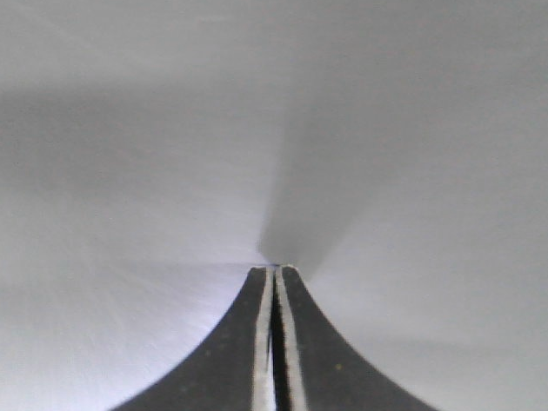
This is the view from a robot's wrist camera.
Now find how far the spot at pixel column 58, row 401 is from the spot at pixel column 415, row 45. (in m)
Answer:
0.167
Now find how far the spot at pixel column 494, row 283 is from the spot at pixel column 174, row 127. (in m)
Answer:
0.096
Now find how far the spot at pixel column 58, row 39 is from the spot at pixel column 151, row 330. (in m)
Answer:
0.090
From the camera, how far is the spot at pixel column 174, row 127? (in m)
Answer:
0.110
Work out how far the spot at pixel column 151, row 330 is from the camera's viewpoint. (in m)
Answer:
0.141
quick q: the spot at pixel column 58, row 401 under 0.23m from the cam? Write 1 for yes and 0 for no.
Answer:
1
